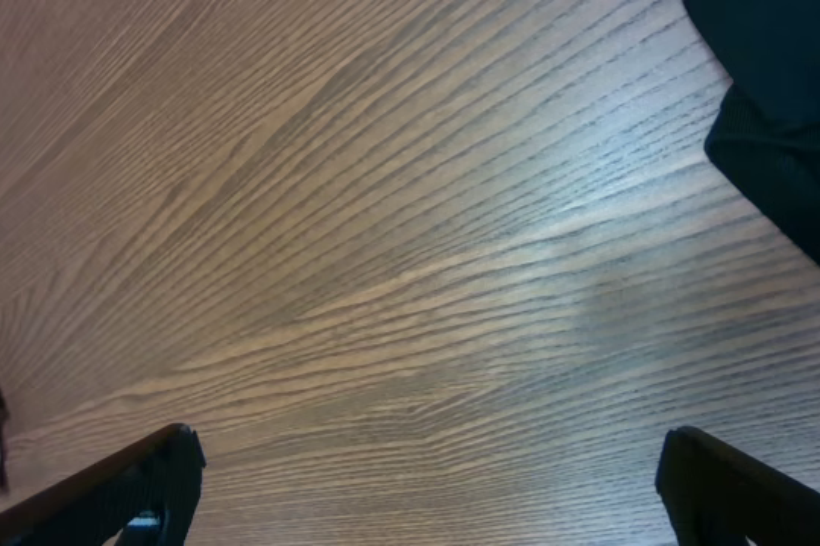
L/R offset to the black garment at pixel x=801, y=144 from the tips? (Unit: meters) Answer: 0.134m to the right
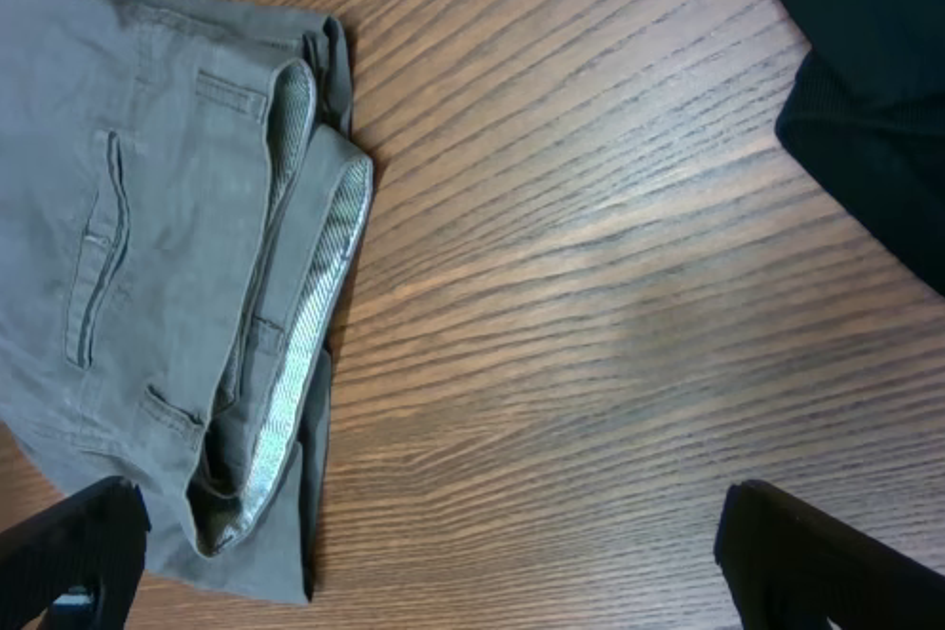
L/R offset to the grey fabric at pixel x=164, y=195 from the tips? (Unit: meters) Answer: 0.134m to the left
